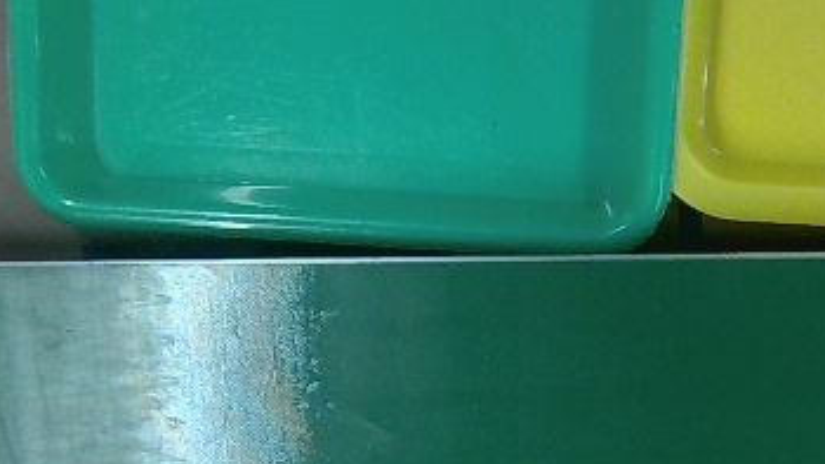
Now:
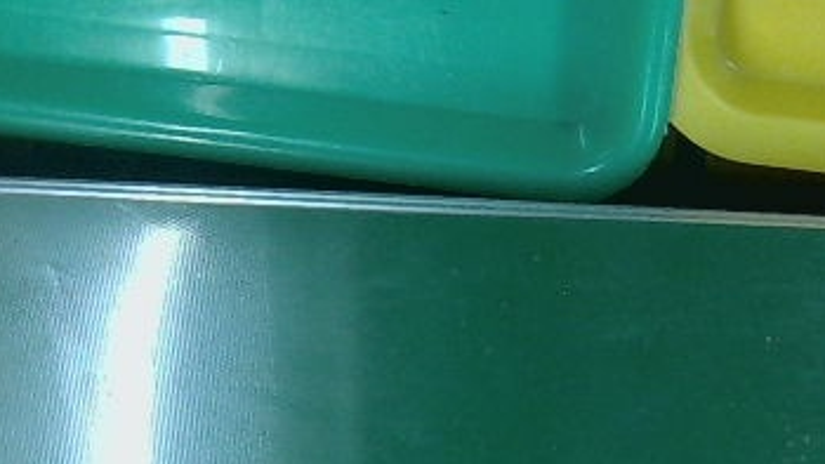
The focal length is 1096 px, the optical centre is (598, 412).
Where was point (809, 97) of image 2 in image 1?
[781, 170]
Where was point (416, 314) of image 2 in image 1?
[487, 341]
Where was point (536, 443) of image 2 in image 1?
[584, 440]
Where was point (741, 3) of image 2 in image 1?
[722, 104]
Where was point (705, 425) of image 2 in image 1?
[717, 417]
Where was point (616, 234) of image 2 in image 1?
[638, 269]
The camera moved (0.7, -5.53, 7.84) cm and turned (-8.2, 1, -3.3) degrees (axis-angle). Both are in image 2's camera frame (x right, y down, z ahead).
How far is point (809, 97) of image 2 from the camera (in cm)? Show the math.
In image 1: (781, 170)
Lens distortion: small
Corrected for the turn = (781, 170) rotated by (8.2, -1, 3.3) degrees = (788, 11)
Shift in y = 11 - 97 = -86 px
Pixels from centre = 11 - 412 = -401 px
Depth = (focal length * move down - pixels from centre * move ahead) / shift = (1096 * (-5.53) - (-401) * 7.84) / (-86) = (-6060.88 - (-3143.84)) / (-86) = -2917.04 / (-86) = 33.9 cm
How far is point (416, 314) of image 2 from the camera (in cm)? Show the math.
In image 1: (487, 341)
Lens distortion: small
Corrected for the turn = (487, 341) rotated by (8.2, -1, 3.3) degrees = (474, 174)
Shift in y = 174 - 314 = -140 px
Pixels from centre = 174 - 412 = -238 px
Depth = (focal length * move down - pixels from centre * move ahead) / shift = (1096 * (-5.53) - (-238) * 7.84) / (-140) = (-6060.88 - (-1865.92)) / (-140) = -4194.96 / (-140) = 30.0 cm
